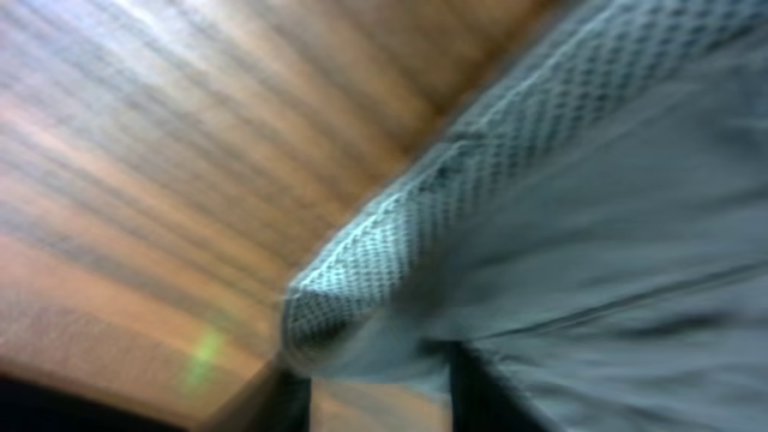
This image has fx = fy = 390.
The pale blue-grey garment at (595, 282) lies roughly five centimetres from the fingertips.
